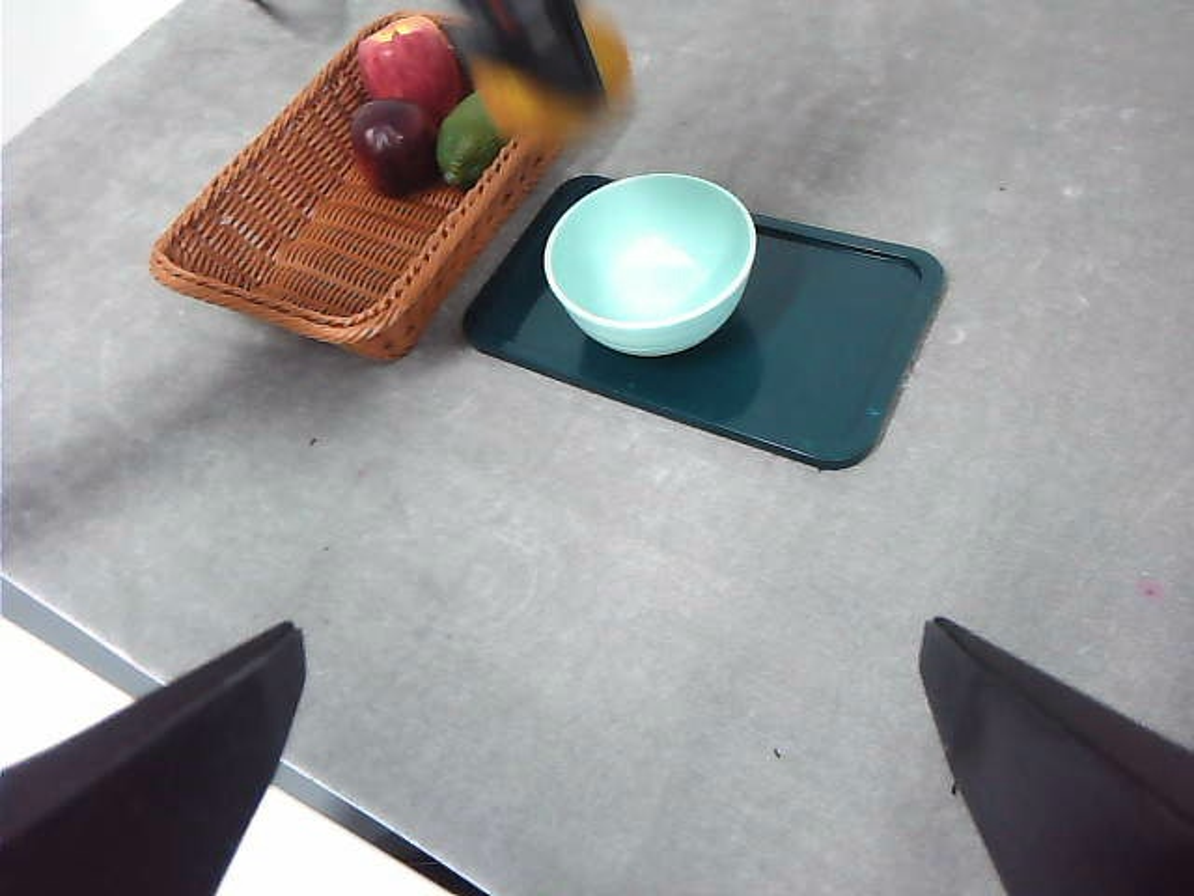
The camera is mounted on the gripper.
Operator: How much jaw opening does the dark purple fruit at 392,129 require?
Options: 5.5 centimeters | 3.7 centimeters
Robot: 5.5 centimeters
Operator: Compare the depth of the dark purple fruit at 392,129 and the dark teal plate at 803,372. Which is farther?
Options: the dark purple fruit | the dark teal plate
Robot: the dark purple fruit
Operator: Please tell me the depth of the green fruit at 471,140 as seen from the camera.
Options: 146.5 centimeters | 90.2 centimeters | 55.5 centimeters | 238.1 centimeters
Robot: 55.5 centimeters
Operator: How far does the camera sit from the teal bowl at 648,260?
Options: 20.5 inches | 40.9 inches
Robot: 20.5 inches
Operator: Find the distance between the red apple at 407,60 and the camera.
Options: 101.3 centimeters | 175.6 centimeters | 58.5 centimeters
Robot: 58.5 centimeters
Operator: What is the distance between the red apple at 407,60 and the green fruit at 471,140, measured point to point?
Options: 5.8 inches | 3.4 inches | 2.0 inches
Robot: 3.4 inches
